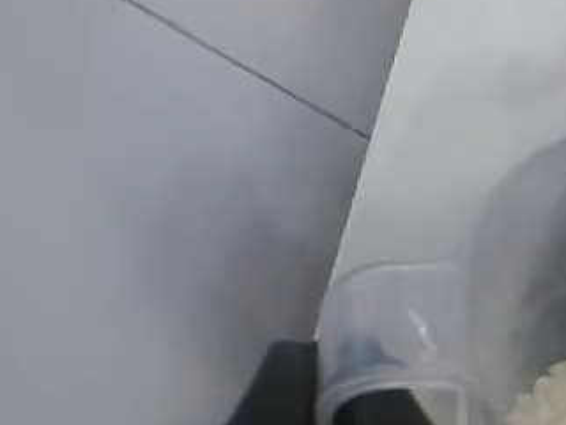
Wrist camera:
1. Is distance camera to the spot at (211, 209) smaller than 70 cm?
Yes.
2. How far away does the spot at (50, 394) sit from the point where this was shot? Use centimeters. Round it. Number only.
45
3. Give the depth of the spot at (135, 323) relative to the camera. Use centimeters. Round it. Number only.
48
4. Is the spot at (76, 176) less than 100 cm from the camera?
Yes.
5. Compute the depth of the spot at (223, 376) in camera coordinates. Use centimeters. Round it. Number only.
52
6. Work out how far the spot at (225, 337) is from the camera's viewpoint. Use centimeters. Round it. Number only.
52
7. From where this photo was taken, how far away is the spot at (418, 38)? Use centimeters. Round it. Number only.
49
